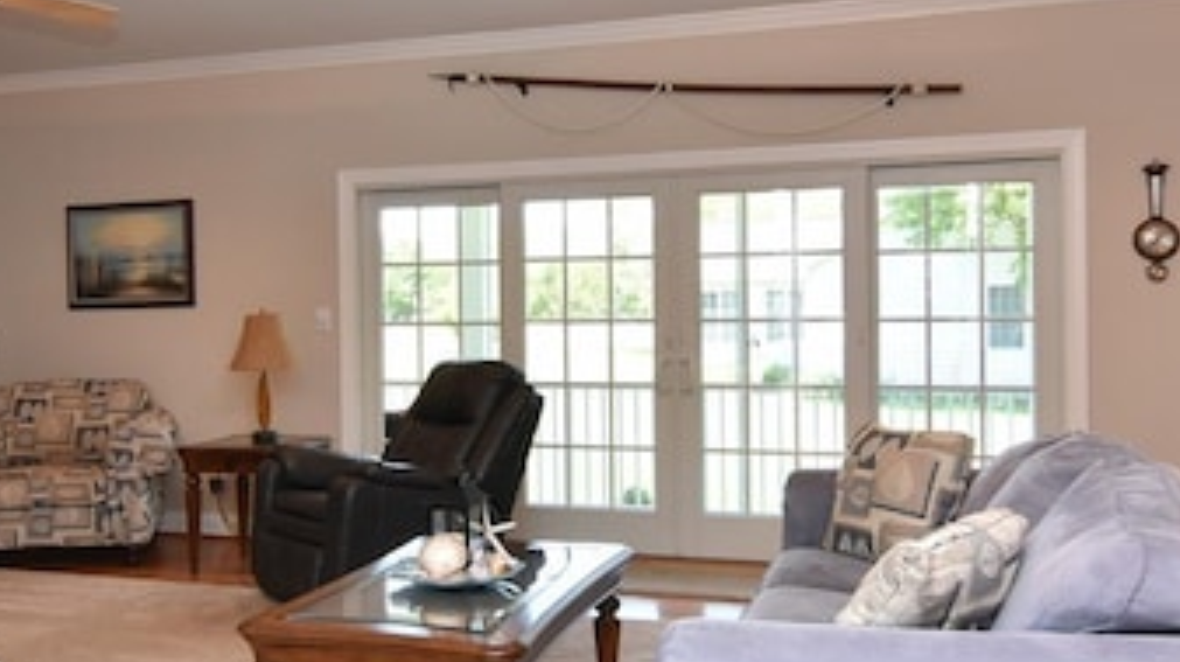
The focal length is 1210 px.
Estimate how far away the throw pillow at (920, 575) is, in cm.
213.1
